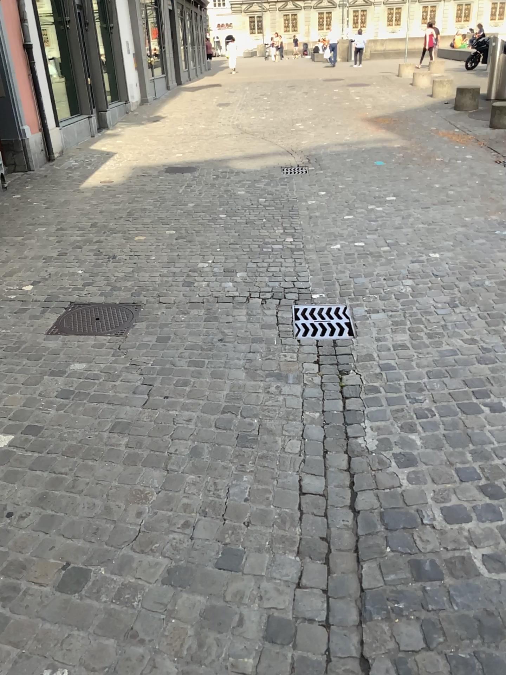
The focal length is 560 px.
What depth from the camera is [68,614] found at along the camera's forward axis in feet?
5.67

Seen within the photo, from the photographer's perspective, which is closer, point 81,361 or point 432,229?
point 81,361

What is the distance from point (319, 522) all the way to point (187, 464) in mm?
619

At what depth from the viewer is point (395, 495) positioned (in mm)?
2143

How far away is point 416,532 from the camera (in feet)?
6.44

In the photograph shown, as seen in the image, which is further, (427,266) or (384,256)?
(384,256)

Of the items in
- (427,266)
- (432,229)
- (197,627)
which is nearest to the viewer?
(197,627)

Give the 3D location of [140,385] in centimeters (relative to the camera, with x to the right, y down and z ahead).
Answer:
(-59, 29, 293)

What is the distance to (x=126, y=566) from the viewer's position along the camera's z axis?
1.88 metres

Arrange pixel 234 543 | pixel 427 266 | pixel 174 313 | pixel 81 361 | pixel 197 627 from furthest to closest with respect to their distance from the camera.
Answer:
pixel 427 266 → pixel 174 313 → pixel 81 361 → pixel 234 543 → pixel 197 627

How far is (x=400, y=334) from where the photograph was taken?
3340 mm

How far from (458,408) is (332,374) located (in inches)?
26.4

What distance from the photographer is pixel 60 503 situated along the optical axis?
215cm

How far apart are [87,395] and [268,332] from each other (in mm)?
1175

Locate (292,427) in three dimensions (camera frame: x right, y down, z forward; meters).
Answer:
(0.19, 0.45, 2.58)

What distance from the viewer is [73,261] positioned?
468 centimetres

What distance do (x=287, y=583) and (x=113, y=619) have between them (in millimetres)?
553

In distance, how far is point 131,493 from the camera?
220 centimetres

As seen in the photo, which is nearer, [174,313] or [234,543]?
[234,543]

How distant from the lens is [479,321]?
11.1 ft

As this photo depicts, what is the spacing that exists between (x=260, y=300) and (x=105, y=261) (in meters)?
1.55

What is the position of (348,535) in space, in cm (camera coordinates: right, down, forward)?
(34, 73, 199)

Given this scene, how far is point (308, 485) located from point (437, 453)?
0.57 metres
